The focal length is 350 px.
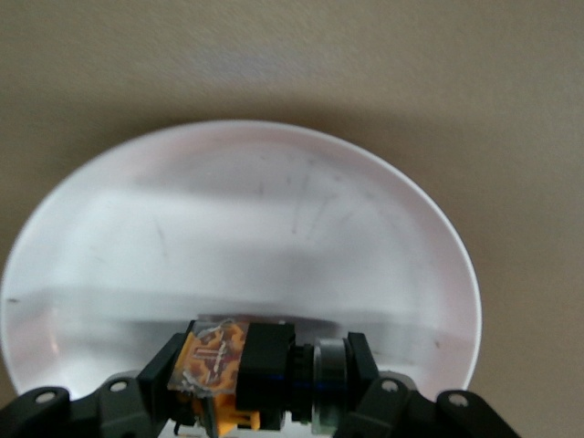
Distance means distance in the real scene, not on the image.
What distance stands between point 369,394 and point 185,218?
0.283 ft

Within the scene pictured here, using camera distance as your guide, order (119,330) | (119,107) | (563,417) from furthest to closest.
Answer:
1. (563,417)
2. (119,330)
3. (119,107)

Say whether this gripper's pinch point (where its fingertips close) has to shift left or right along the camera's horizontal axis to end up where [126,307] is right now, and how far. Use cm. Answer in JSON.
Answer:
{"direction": "left", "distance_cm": 5.8}

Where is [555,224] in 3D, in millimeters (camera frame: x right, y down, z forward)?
(108, 1, 145)

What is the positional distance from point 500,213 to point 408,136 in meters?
0.052

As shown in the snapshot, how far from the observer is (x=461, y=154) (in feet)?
0.439

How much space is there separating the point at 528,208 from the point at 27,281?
19.3 centimetres

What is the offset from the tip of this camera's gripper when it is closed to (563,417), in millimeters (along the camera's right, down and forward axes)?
(149, 42, 17)

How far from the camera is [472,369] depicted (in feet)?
0.474

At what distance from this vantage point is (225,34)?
117 mm

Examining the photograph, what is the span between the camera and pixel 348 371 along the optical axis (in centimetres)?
13.2

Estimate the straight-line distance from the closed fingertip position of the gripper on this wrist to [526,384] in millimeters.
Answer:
127

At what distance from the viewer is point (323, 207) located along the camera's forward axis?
133 millimetres

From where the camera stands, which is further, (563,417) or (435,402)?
(563,417)

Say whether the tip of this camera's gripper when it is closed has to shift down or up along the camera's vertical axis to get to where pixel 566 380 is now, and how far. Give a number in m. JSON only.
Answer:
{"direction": "down", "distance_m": 0.019}

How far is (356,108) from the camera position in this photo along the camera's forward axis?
127 millimetres

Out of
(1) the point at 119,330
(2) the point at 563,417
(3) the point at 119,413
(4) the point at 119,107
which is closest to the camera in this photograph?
(3) the point at 119,413

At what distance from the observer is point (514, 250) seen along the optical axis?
0.148 m

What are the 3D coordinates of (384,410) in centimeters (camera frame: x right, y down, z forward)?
(2.5, 5.3, 9.8)

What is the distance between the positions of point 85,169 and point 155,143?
25 mm

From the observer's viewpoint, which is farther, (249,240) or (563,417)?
(563,417)

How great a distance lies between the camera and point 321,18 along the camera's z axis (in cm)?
11.7

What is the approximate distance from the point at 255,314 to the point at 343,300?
0.121ft

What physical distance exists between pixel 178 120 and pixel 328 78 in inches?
2.17

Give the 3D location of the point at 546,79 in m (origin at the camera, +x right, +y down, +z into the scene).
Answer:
(0.091, -0.051, 0.126)

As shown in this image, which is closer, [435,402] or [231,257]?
[435,402]

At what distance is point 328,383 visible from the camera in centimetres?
11.9
